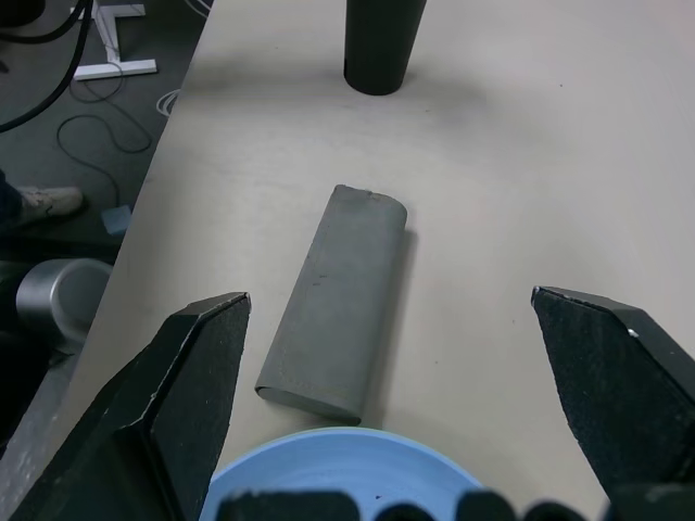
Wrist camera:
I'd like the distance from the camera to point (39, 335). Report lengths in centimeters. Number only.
35.8
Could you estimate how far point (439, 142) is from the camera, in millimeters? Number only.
362
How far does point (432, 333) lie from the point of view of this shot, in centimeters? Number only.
25.6
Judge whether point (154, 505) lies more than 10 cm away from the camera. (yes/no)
no
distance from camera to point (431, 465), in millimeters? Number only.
196
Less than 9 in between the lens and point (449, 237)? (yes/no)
no
